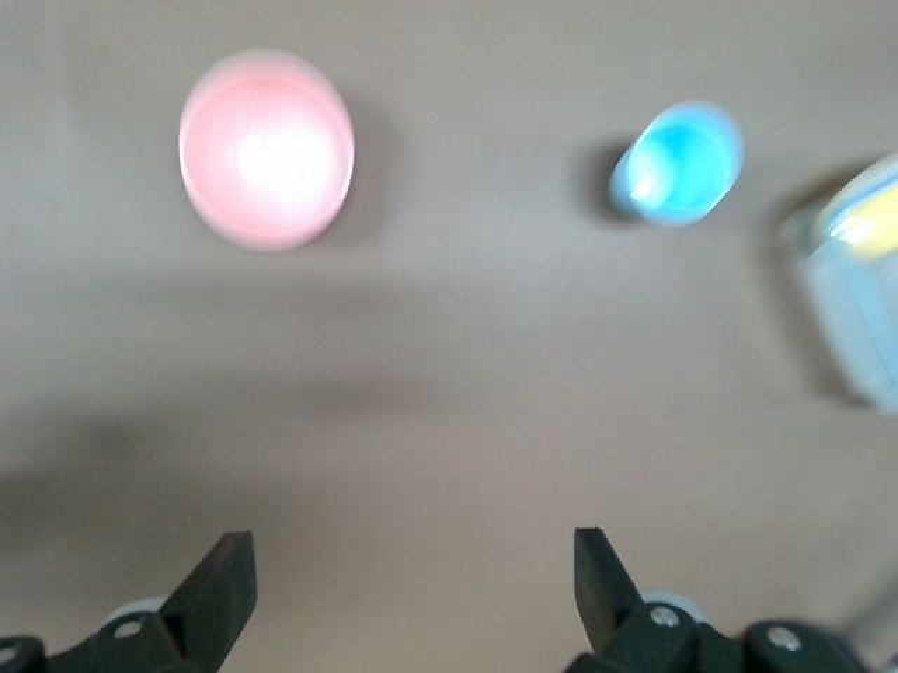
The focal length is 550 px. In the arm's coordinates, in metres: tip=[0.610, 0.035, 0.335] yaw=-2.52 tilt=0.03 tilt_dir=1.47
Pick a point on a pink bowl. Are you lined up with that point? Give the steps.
Pink bowl: pixel (267, 146)
Going straight down, the gripper lands at: (443, 354)
Gap right in the image ≈ -0.146 m
Gap up in the image ≈ 0.184 m
Image right, in the arm's axes = (cos(yaw), sin(yaw)) = (cos(-2.52), sin(-2.52)) = (-0.813, -0.582)
Image up, in the arm's axes = (-sin(yaw), cos(yaw)) = (0.582, -0.813)
Move = gap right · image right + gap up · image up = -0.146 · (-0.813, -0.582) + 0.184 · (0.582, -0.813) = (0.226, -0.065) m
New position = tip + move = (0.610, 0.035) + (0.226, -0.065) = (0.836, -0.030) m
Length of the move = √(0.226² + (-0.065)²) = 0.235 m
Lined up (within 0.02 m)? 0.235 ≥ 0.02, so no
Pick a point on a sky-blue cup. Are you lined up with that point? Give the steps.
Sky-blue cup: pixel (681, 167)
Going straight down, the gripper lands at: (443, 354)
Gap right in the image ≈ 0.203 m
Gap up in the image ≈ 0.160 m
Image right, in the arm's axes = (cos(yaw), sin(yaw)) = (cos(-2.52), sin(-2.52)) = (-0.813, -0.582)
Image up, in the arm's axes = (-sin(yaw), cos(yaw)) = (0.582, -0.813)
Move = gap right · image right + gap up · image up = 0.203 · (-0.813, -0.582) + 0.160 · (0.582, -0.813) = (-0.072, -0.248) m
New position = tip + move = (0.610, 0.035) + (-0.072, -0.248) = (0.538, -0.213) m
Length of the move = √((-0.072)² + (-0.248)²) = 0.258 m
Lined up (within 0.02 m)? 0.258 ≥ 0.02, so no
